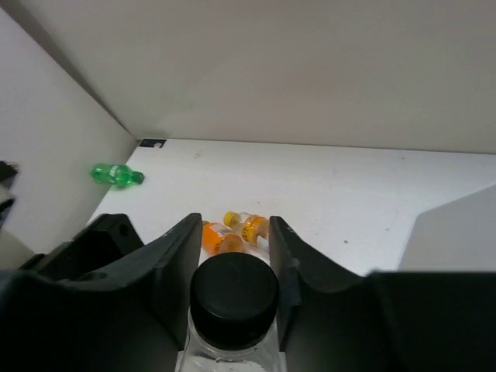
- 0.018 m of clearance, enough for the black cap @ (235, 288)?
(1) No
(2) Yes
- 1
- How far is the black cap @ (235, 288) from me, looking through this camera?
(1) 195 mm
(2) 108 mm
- 2
